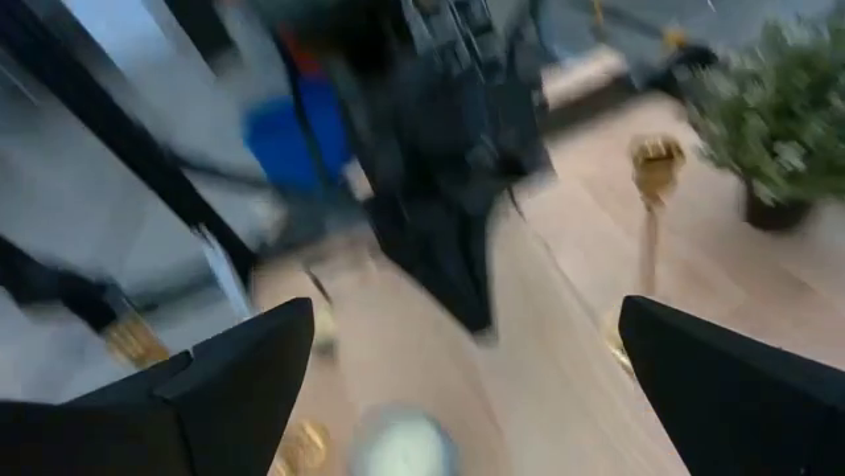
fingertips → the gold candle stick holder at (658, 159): 22.2 cm.
